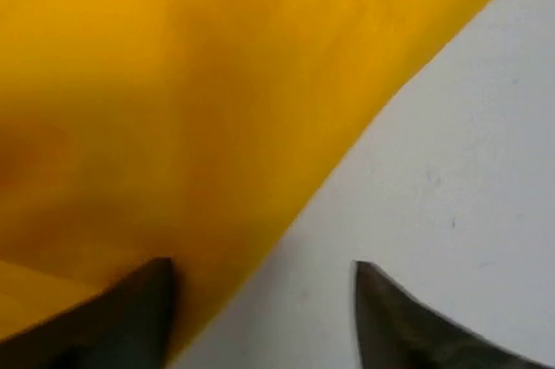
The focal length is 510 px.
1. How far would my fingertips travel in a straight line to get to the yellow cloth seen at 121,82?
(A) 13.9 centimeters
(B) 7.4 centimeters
B
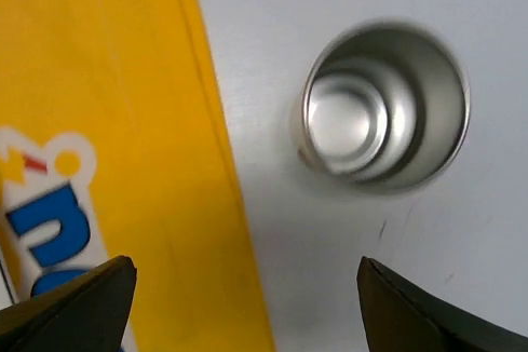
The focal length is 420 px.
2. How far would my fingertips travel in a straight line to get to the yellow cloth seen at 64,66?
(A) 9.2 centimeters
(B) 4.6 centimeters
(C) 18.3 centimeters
C
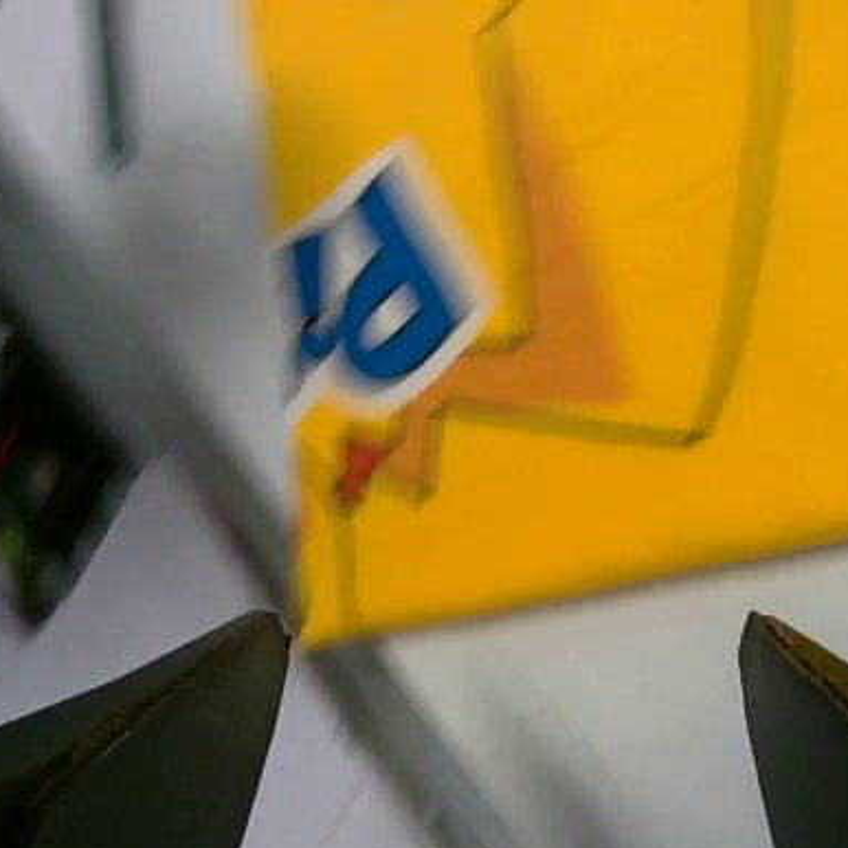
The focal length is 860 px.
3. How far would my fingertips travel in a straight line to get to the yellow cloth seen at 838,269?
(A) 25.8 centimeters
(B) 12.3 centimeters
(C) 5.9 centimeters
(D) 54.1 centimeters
B
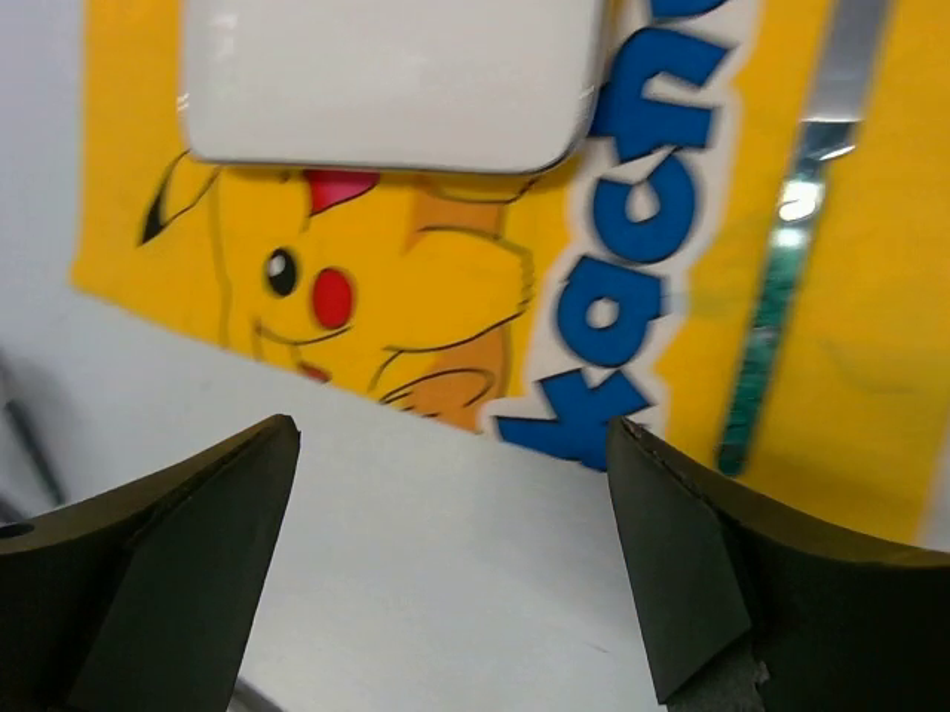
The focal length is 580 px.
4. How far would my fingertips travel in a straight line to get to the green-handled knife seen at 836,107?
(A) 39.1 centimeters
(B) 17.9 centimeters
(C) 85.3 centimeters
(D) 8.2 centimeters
B
